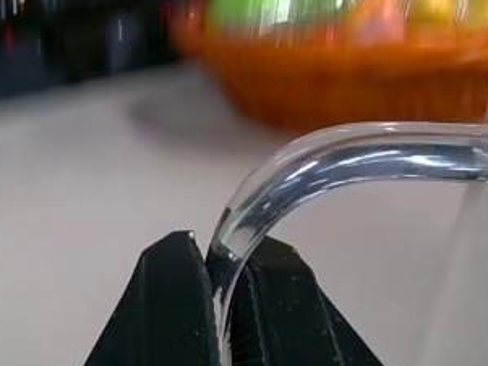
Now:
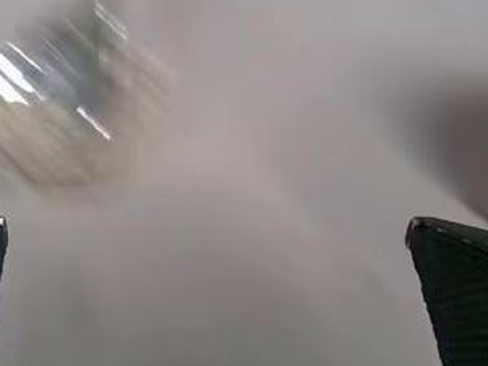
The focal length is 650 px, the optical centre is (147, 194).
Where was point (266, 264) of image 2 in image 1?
out of view
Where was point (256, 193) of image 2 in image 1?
out of view
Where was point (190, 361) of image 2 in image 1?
out of view
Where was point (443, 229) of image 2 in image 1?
on the gripper
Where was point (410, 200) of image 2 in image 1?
out of view
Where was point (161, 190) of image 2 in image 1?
out of view
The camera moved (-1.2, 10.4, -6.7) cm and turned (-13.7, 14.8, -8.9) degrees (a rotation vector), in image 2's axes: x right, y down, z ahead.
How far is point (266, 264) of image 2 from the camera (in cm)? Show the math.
Match in image 1: out of view, so can't triangulate
Depth by eye ~ 15.7 cm
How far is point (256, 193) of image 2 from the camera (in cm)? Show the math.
Match in image 1: out of view, so can't triangulate
Depth by eye ~ 18.0 cm
